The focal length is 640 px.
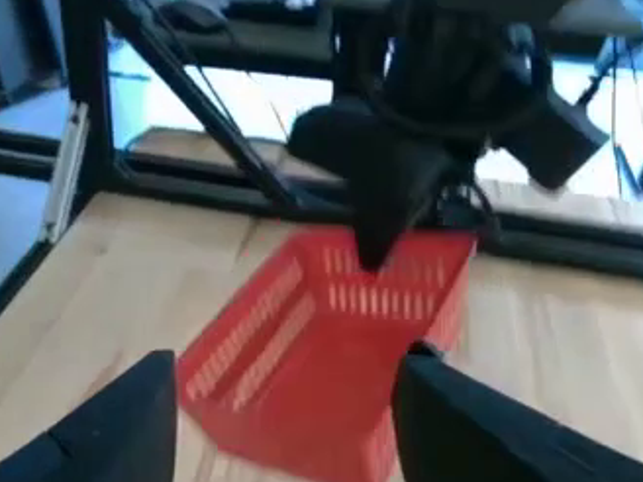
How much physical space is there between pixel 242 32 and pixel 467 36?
2.693 feet

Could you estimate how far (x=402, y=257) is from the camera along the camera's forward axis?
38.0 cm

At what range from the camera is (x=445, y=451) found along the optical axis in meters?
0.09

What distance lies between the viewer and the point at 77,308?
561 mm

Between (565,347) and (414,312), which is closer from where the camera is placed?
(414,312)

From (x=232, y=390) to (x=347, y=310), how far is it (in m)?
0.10

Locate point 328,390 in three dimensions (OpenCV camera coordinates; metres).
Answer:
(0.003, 0.083, 0.355)

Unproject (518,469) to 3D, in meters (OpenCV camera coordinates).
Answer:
(0.021, 0.025, 0.071)

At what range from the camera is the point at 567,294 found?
67.6 centimetres

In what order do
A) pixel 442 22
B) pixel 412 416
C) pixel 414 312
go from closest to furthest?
1. pixel 412 416
2. pixel 442 22
3. pixel 414 312

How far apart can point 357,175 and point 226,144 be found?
39.7cm

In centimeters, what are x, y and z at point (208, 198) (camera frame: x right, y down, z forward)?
(-13.0, -4.8, 72.1)

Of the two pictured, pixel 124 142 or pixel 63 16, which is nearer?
pixel 63 16

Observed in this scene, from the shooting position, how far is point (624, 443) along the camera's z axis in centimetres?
52.2

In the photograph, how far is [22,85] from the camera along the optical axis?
114.83 inches

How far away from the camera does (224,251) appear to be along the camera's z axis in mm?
661

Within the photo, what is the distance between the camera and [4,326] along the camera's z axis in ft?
1.73

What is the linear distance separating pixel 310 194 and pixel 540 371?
11.78 inches

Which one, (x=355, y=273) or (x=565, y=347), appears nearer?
(x=355, y=273)

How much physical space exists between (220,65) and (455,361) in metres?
0.67

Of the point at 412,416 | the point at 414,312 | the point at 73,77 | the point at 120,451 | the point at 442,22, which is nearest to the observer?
the point at 120,451

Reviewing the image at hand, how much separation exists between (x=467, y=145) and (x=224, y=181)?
48.4 cm

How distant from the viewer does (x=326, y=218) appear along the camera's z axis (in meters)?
0.71
